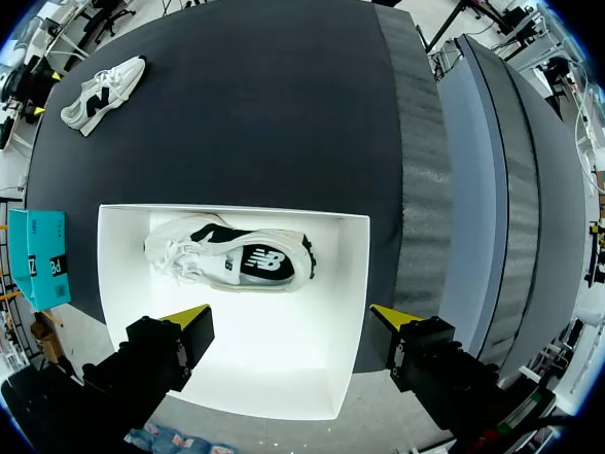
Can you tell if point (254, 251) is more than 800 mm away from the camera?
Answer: no
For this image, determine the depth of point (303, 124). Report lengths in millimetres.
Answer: approx. 361 mm
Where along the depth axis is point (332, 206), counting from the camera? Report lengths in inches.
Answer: approx. 14.4 in
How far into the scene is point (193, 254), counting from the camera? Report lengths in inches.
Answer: approx. 11.1 in
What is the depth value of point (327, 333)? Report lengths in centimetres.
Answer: approx. 36.6 cm
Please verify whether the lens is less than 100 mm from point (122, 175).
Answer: no
